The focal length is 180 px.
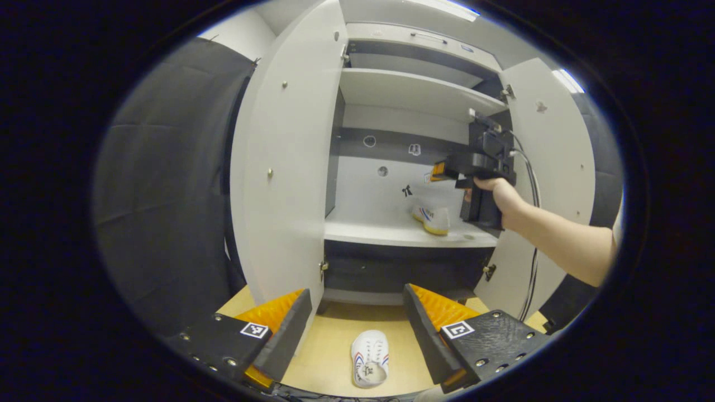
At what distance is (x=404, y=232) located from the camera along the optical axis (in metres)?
0.445

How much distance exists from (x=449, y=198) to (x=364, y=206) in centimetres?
31.7

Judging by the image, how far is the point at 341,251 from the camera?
0.624 metres

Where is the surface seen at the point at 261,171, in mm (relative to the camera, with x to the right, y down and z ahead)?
(-88, -32, 144)

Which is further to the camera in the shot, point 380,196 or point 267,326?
point 380,196

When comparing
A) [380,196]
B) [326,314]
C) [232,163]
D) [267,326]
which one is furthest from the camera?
[380,196]

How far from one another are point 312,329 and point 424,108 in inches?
33.63

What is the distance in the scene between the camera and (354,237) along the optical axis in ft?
1.324

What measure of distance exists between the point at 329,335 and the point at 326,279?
19.9 cm

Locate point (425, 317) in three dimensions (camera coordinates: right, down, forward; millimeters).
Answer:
(44, 83, 85)

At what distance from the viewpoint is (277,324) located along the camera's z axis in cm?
7.7

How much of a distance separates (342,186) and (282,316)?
531mm

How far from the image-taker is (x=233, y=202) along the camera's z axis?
0.414ft

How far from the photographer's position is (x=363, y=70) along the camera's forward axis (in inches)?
12.50

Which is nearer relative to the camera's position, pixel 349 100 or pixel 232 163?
pixel 232 163

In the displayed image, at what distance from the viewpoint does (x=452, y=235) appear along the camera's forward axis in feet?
1.388

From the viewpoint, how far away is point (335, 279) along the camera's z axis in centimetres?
48.5
